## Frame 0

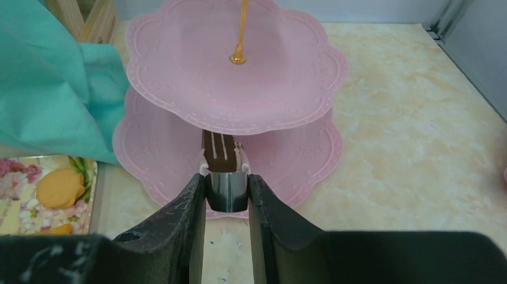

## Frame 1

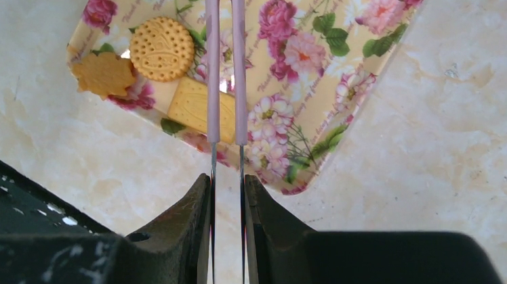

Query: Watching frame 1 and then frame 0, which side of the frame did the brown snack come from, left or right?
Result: Right
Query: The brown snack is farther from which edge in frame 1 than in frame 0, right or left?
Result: Left
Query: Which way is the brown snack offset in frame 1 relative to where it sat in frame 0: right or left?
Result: Right
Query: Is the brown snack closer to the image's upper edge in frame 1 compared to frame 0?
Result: Yes
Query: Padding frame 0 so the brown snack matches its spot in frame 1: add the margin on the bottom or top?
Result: Bottom
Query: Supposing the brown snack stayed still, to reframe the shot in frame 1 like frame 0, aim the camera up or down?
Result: Up
